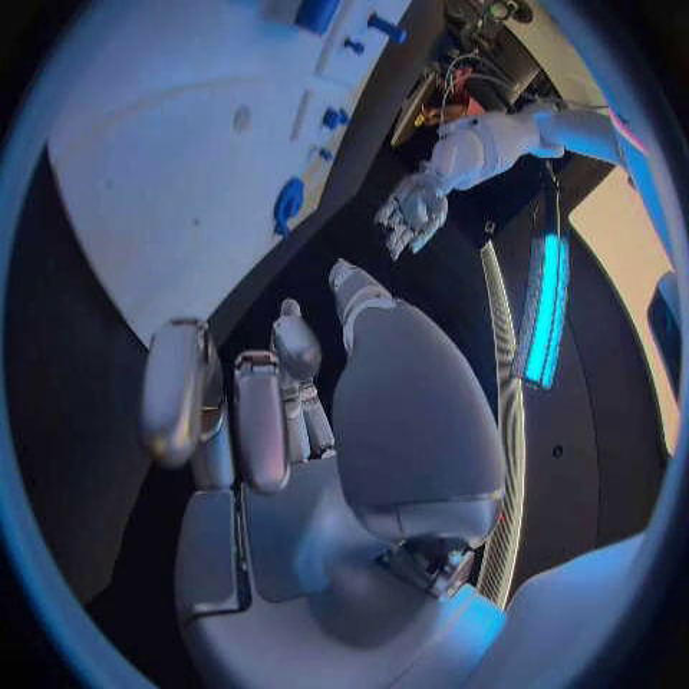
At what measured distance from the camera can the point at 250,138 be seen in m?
0.12

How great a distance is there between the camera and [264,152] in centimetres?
15.3

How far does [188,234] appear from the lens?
0.12 meters

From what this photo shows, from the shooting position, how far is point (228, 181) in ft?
0.44

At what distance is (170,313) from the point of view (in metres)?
0.15

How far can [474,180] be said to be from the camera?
28.6 cm
